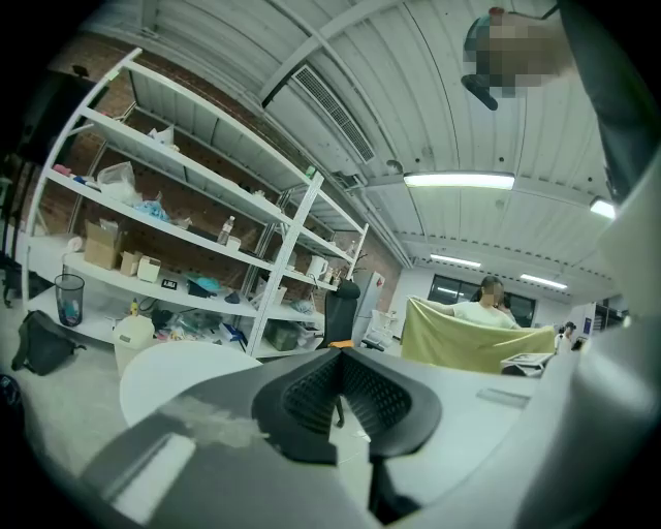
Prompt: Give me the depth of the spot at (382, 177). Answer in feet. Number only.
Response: 7

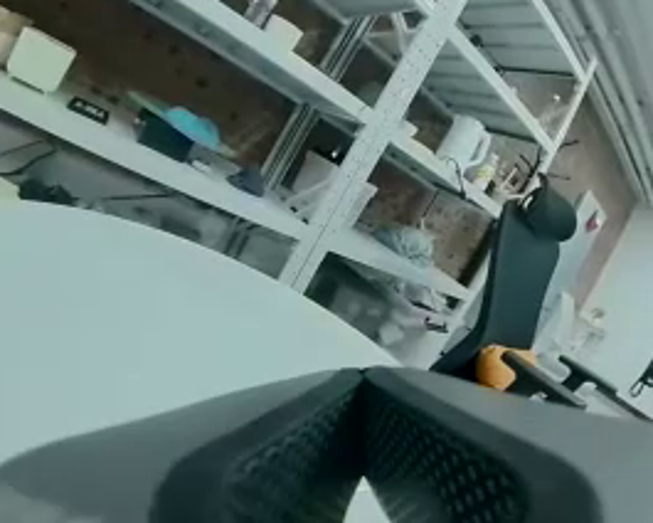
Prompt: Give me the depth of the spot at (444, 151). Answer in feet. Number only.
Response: 5

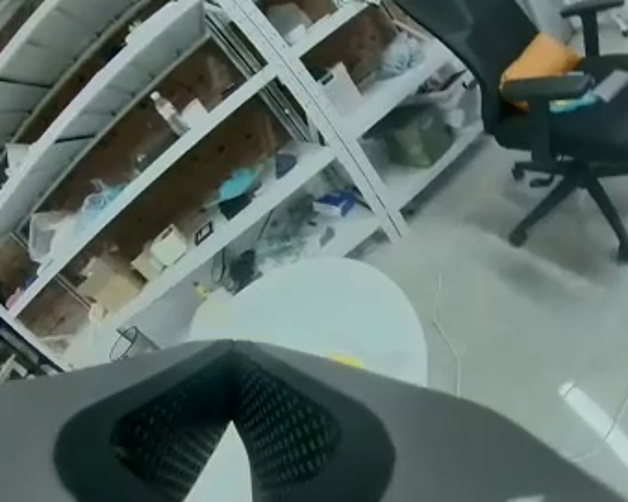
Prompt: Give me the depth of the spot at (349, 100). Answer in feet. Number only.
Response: 4

